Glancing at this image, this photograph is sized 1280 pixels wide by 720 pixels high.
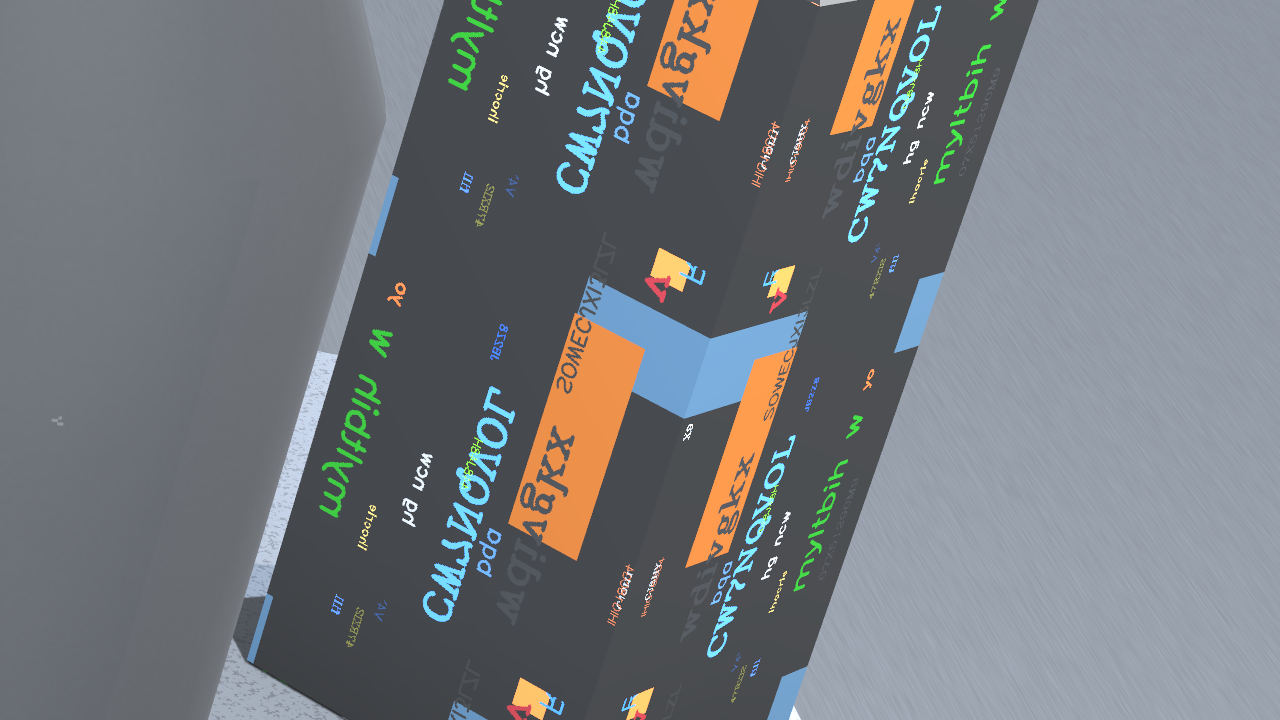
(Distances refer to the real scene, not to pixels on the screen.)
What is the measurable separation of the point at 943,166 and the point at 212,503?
43.4cm

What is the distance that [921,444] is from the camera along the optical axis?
352.6 centimetres

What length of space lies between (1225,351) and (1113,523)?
1.730 ft

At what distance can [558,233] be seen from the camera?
2.726 feet

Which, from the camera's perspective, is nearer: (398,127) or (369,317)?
(369,317)

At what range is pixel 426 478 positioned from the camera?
855 mm

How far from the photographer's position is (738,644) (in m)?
0.890

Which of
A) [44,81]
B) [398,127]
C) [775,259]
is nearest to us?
[44,81]

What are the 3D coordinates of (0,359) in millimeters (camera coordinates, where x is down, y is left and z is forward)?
(0, 61, 427)

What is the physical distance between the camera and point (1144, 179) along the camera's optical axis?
4409mm

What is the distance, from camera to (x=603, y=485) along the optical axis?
2.736 feet

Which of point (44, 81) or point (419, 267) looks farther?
point (419, 267)

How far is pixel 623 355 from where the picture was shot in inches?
32.57

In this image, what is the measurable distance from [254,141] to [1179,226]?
3.903 meters

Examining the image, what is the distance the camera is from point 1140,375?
384.6 cm

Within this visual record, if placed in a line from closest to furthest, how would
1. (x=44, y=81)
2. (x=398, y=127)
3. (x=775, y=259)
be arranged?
(x=44, y=81) < (x=775, y=259) < (x=398, y=127)

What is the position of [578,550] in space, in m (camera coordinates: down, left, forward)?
(0.036, 0.011, 0.839)

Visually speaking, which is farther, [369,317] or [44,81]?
[369,317]

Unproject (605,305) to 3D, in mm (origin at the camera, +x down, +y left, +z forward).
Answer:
(-10, 6, 828)

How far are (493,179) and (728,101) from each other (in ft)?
0.175

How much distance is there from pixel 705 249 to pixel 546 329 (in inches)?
1.52

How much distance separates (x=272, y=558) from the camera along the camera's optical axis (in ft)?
3.064

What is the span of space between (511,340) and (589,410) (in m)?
0.021
